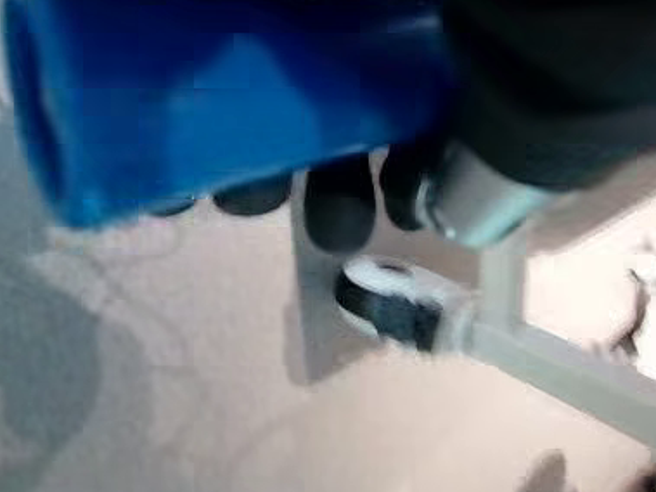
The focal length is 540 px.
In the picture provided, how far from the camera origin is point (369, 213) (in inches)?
4.97

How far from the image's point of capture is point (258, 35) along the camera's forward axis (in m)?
0.081

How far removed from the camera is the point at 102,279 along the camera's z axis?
1.554ft

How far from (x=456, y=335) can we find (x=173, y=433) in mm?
308

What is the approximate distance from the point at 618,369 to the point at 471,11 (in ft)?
1.412

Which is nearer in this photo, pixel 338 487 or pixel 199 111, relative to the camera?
pixel 199 111

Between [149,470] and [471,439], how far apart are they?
571mm

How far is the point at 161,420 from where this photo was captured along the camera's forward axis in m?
0.547

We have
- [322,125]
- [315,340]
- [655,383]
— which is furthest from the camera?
[315,340]

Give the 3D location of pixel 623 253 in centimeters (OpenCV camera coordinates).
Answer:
(59.3, 1.5, 111.0)

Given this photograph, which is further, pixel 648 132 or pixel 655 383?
pixel 655 383

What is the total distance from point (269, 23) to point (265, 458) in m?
0.641

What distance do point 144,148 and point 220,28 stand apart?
0.021 metres

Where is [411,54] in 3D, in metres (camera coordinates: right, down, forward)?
(0.014, -0.033, 0.093)

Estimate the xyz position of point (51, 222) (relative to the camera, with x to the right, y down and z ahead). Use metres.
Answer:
(-0.224, -0.019, 0.435)

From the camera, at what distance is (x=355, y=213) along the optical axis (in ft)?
0.407

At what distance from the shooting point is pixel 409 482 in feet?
2.781

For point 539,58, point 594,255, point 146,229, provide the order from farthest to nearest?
1. point 594,255
2. point 146,229
3. point 539,58

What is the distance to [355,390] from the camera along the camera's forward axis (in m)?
0.718

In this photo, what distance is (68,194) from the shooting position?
76mm

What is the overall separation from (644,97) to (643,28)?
1.0 centimetres

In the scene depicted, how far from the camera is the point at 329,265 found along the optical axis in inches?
25.09

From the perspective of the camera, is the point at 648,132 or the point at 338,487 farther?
the point at 338,487
